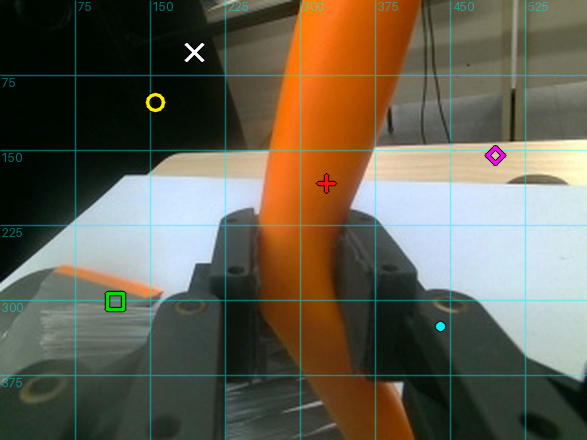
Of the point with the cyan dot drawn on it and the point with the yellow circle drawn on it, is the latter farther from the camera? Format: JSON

{"value": true}

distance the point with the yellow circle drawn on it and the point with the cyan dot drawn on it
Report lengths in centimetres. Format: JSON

{"value_cm": 117.5}

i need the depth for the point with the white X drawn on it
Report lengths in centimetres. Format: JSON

{"value_cm": 119.3}

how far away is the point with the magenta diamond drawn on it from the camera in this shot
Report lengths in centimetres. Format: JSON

{"value_cm": 42.2}

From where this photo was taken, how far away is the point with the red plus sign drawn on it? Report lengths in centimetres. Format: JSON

{"value_cm": 8.3}

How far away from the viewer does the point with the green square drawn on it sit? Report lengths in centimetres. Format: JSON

{"value_cm": 36.7}

